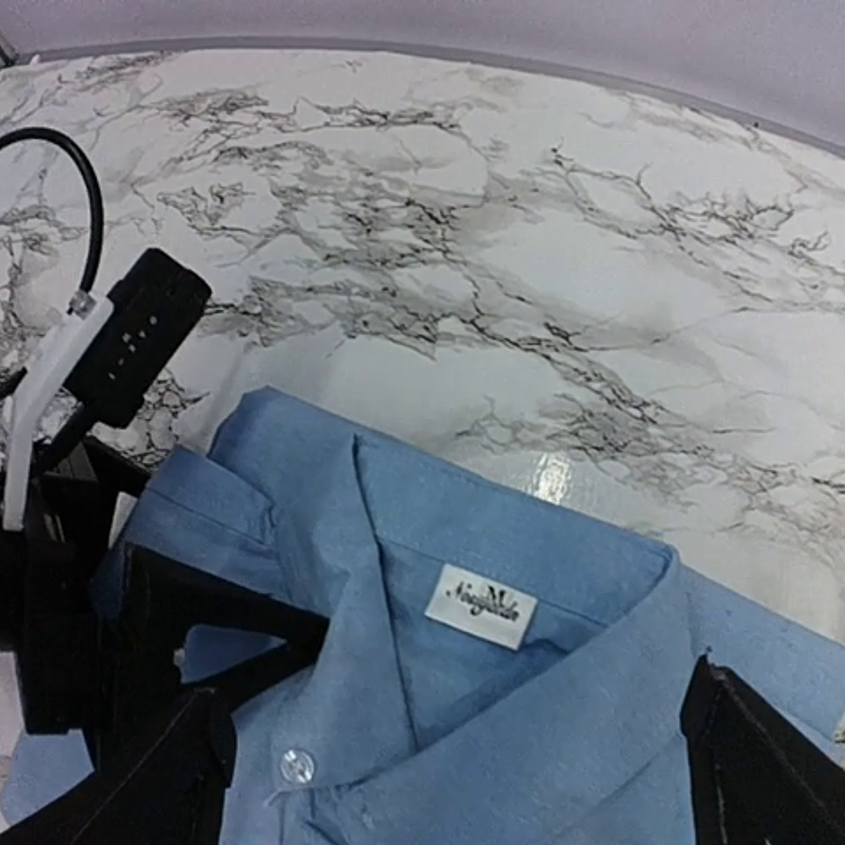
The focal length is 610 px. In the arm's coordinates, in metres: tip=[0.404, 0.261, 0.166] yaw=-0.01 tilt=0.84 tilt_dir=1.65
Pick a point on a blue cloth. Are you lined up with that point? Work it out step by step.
Blue cloth: at (444, 738)
Going straight down, the gripper lands at: (476, 689)
Offset right in the picture: about -0.010 m
Offset up in the picture: about -0.015 m
Picture right, in the arm's axes = (cos(yaw), sin(yaw)) = (cos(-0.01), sin(-0.01)) = (1.000, -0.010)
Picture up, in the arm's axes = (-sin(yaw), cos(yaw)) = (0.010, 1.000)
Move = offset right * picture right + offset up * picture up = -0.010 * (1.000, -0.010) + (-0.015) * (0.010, 1.000) = (-0.010, -0.015) m
New position = tip + move = (0.404, 0.261) + (-0.010, -0.015) = (0.394, 0.246) m
Distance to move = sqrt((-0.010)^2 + (-0.015)^2) = 0.018 m
Lined up (within 0.02 m)? 0.018 < 0.02, so yes
